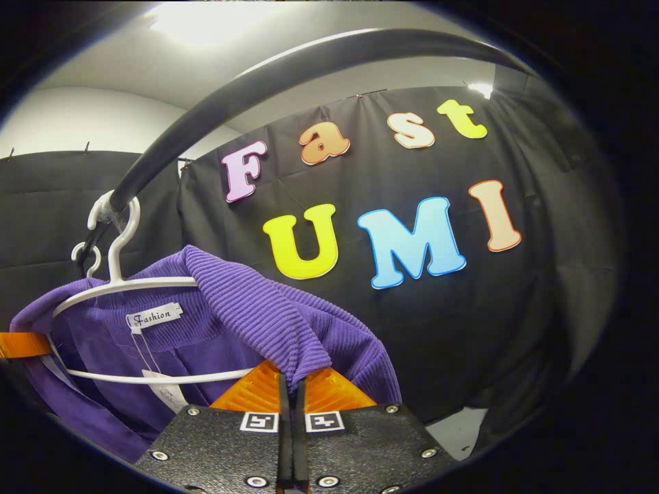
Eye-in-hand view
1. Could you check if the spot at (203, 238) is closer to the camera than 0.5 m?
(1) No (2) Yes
(1) No
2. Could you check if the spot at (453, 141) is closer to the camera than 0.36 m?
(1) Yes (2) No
(2) No
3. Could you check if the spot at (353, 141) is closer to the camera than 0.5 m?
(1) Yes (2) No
(2) No
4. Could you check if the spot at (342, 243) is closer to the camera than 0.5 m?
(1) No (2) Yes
(1) No
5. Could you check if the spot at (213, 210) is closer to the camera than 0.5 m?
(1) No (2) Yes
(1) No
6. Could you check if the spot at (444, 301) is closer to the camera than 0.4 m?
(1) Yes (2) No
(2) No
